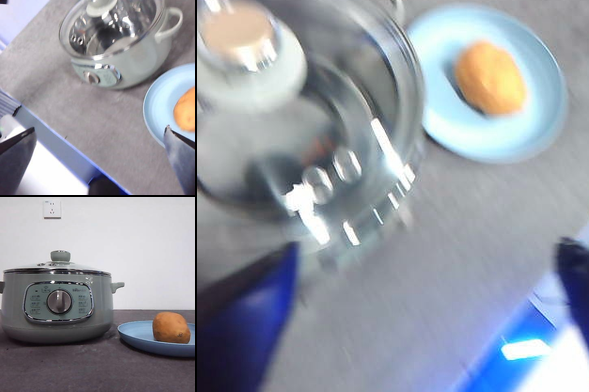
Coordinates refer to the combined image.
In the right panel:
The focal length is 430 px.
- lateral correction for the lid seen at x=263, y=100: Left: 10.1 cm.
- the lid seen at x=263, y=100 vertical displacement from gripper boresight, wrist camera: Up: 1.9 cm.
- the plate seen at x=535, y=119 horizontal offset from tool tip: Right: 12.5 cm.
- the lid seen at x=263, y=100 distance along gripper axis: 14.4 cm.
- forward gap from the fingertips along the approach axis to the plate seen at x=535, y=119: 37.3 cm.
